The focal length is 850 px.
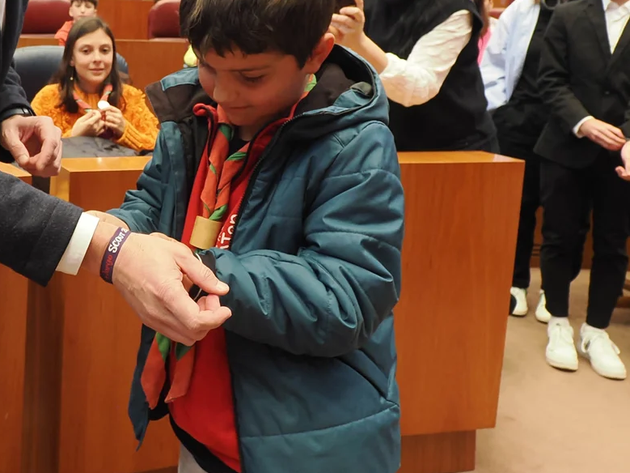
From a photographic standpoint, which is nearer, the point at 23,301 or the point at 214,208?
the point at 214,208

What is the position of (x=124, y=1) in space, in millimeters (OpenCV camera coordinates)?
(-1039, -1289, 4461)

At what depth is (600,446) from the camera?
7.36 feet

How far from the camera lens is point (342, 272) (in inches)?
30.9

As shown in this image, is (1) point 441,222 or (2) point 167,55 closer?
(1) point 441,222

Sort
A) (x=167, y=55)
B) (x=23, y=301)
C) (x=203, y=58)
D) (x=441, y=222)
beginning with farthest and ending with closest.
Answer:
(x=167, y=55), (x=441, y=222), (x=23, y=301), (x=203, y=58)

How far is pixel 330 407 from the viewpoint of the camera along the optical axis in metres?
0.84

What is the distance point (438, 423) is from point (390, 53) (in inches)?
32.4

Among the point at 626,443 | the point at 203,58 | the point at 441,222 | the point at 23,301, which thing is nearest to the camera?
the point at 203,58

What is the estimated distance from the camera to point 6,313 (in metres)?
1.32

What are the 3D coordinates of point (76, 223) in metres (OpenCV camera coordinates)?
(-0.21, -0.01, 0.73)

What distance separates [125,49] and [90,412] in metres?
2.32

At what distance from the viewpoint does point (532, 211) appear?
10.4 ft

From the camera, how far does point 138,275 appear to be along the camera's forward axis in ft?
2.35

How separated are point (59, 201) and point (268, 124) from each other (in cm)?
23

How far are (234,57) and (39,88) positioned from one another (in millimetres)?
1954

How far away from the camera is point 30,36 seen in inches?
137

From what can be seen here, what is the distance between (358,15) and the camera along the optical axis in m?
1.57

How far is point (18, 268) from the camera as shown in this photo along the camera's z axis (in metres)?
0.71

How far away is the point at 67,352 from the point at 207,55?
2.71ft

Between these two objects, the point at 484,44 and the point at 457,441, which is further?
the point at 484,44

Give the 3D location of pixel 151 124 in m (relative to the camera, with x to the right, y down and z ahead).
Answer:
(-0.52, -0.36, 2.65)

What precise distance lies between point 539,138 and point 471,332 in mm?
1027
